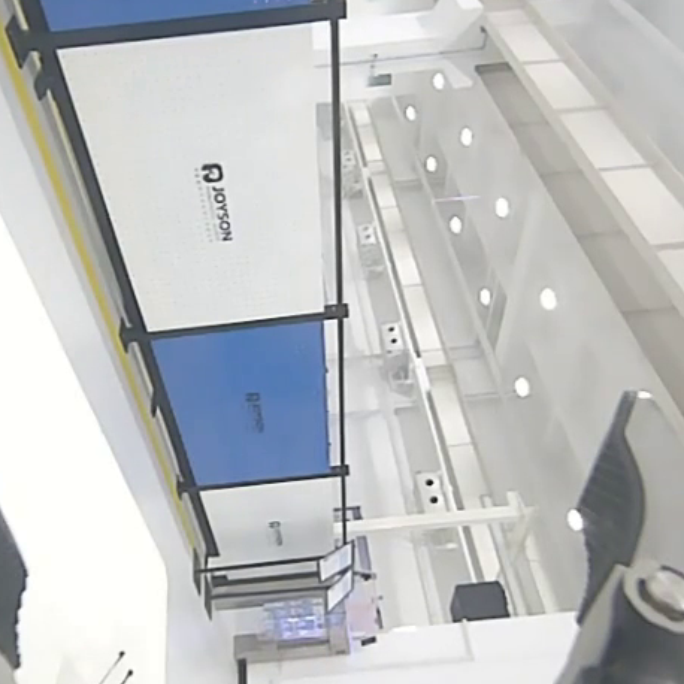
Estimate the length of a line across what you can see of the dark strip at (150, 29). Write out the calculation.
Real size: about 85.1 cm
Edge pixels: (27, 44), (345, 7)
Size in the image = sqrt((345 - 27)^2 + (44 - 7)^2) = 320 px
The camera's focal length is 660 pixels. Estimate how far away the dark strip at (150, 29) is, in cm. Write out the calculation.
Depth = focal length * real size / size in the image = 660 * 85.1 / 320 = 175.5 cm
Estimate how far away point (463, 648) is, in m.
3.48
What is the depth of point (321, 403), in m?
2.68
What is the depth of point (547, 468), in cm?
493.3
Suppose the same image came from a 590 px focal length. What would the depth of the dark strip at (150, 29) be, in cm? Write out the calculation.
Depth = focal length * real size / size in the image = 590 * 85.1 / 320 = 156.9 cm
